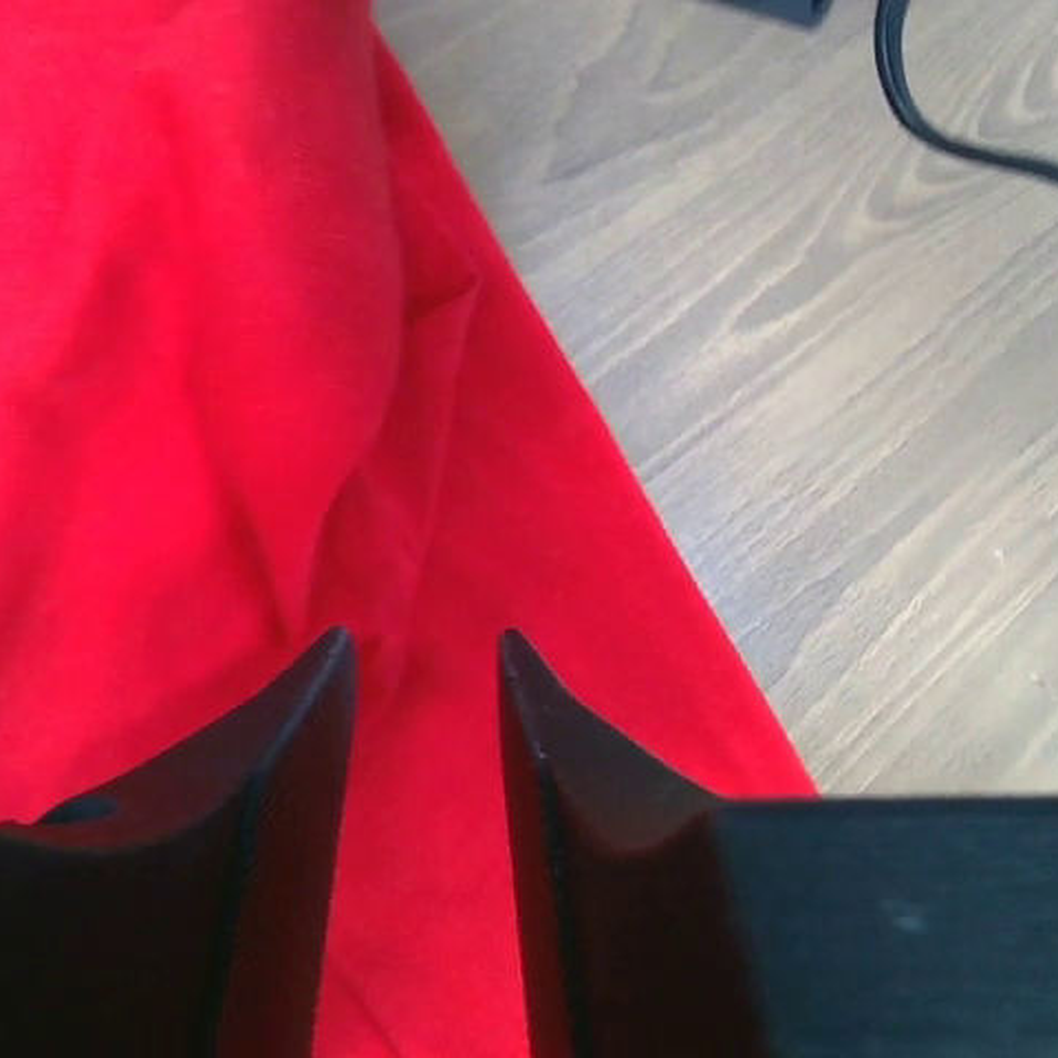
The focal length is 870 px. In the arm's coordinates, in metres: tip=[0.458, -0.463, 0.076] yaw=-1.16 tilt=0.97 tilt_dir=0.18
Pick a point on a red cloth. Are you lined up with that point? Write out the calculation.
Red cloth: pixel (155, 369)
Spot straight below the gripper: (370, 637)
Error right in the picture ≈ -0.045 m
Error up in the picture ≈ 0.054 m
Picture right, in the arm's axes = (cos(yaw), sin(yaw)) = (cos(-1.16), sin(-1.16)) = (0.399, -0.917)
Picture up, in the arm's axes = (-sin(yaw), cos(yaw)) = (0.917, 0.399)
Move = error right × picture right + error up × picture up = -0.045 × (0.399, -0.917) + 0.054 × (0.917, 0.399) = (0.032, 0.063) m
Goal = tip + move = (0.458, -0.463) + (0.032, 0.063) = (0.490, -0.400) m
Distance to move = √(0.032² + 0.063²) = 0.071 m
Lined up (within 0.02 m)? 0.071 ≥ 0.02, so no
